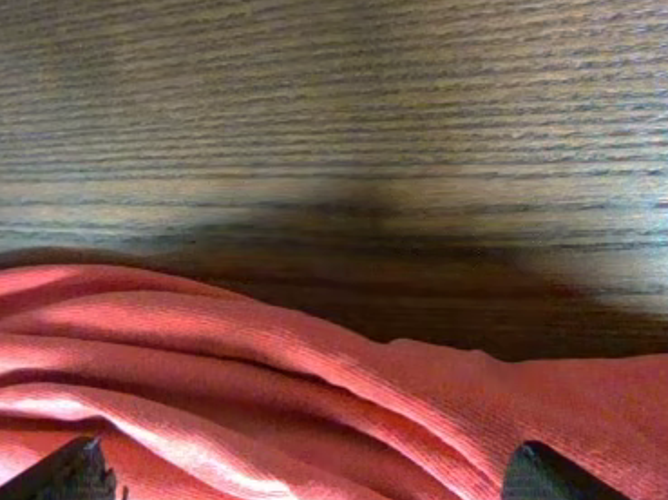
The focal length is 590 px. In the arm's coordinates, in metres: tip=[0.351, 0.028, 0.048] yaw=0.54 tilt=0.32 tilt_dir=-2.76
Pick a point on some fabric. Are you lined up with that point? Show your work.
Fabric: pixel (308, 444)
Going straight down, the gripper lands at: (356, 362)
Offset right in the image ~ -0.010 m
Offset up in the image ~ -0.022 m
Image right, in the arm's axes = (cos(yaw), sin(yaw)) = (cos(0.54), sin(0.54)) = (0.858, 0.514)
Image up, in the arm's axes = (-sin(yaw), cos(yaw)) = (-0.514, 0.858)
Move = offset right * image right + offset up * image up = -0.010 * (0.858, 0.514) + (-0.022) * (-0.514, 0.858) = (0.003, -0.024) m
New position = tip + move = (0.351, 0.028) + (0.003, -0.024) = (0.354, 0.004) m
Length of the move = sqrt(0.003**2 + (-0.024)**2) = 0.024 m
Lined up (within 0.02 m)? 0.024 >= 0.02, so no
